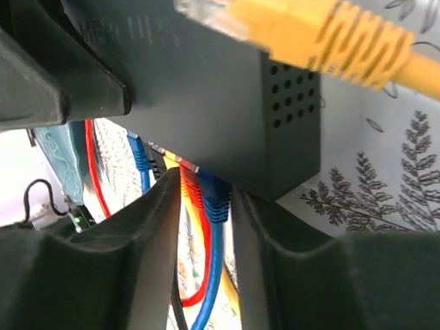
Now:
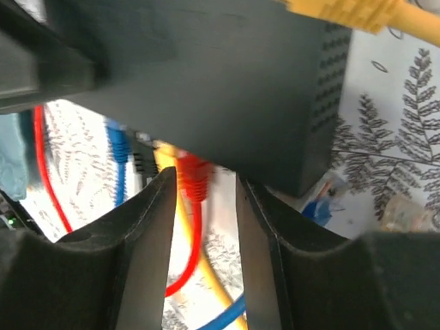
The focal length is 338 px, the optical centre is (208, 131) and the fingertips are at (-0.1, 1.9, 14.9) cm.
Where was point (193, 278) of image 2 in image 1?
[219, 301]
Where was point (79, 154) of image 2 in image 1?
[122, 170]
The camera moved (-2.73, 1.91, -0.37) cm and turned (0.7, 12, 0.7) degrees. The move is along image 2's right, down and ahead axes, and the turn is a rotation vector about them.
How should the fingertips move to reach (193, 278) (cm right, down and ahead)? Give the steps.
Match in image 1: (219, 301)
Lens distortion: small
With the camera's turn undone = (219, 301) rotated by (-0.7, -12, -0.7) degrees = (150, 309)
Parallax in x = 150 - 193 = -43 px
Pixels from centre = 150 - 208 = -58 px
Depth = (focal length * move right - pixels from centre * move ahead) / parallax = (338 * (-2.73) - (-58) * (-0.37)) / (-43) = (-922.74 - 21.46) / (-43) = -944.2 / (-43) = 22.0 cm
Right of the camera = (x - centre x) * depth / focal length = (193 - 208) * 22.0 / 338 = -1.0 cm
Down from the camera = (y - centre y) * depth / focal length = (278 - 131) * 22.0 / 338 = 9.6 cm
From the fingertips = (right, down, depth) - fingertips = (-1.0, 9.6, 22.0) - (-0.1, 1.9, 14.9) = (-0.9, 7.7, 7.1) cm
Would closing now pinch that exact spot? no
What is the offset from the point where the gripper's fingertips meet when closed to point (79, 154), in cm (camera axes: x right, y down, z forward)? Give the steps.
Match in image 1: (122, 170)
Lens distortion: small
With the camera's turn undone = (122, 170) rotated by (-0.7, -12, -0.7) degrees = (41, 179)
Parallax in x = 41 - 79 = -38 px
Pixels from centre = 41 - 208 = -167 px
Depth = (focal length * move right - pixels from centre * move ahead) / parallax = (338 * (-2.73) - (-167) * (-0.37)) / (-38) = (-922.74 - 61.79) / (-38) = -984.53 / (-38) = 25.9 cm
Right of the camera = (x - centre x) * depth / focal length = (79 - 208) * 25.9 / 338 = -9.9 cm
Down from the camera = (y - centre y) * depth / focal length = (154 - 131) * 25.9 / 338 = 1.8 cm
From the fingertips = (right, down, depth) - fingertips = (-9.9, 1.8, 25.9) - (-0.1, 1.9, 14.9) = (-9.8, -0.1, 11.0) cm
Would closing now pinch that exact spot? no
